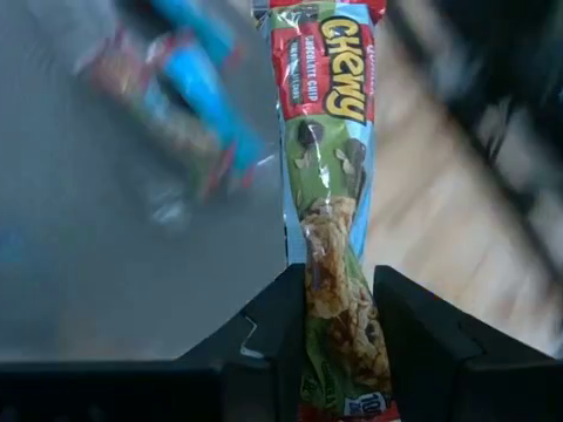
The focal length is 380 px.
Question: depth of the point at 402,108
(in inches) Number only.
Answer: 20.5

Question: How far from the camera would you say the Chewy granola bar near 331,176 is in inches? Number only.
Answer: 3.9

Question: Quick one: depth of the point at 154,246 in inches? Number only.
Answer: 10.5

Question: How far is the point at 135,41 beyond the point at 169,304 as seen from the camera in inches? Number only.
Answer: 2.2

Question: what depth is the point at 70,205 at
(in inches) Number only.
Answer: 9.8

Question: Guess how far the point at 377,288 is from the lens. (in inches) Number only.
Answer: 3.8

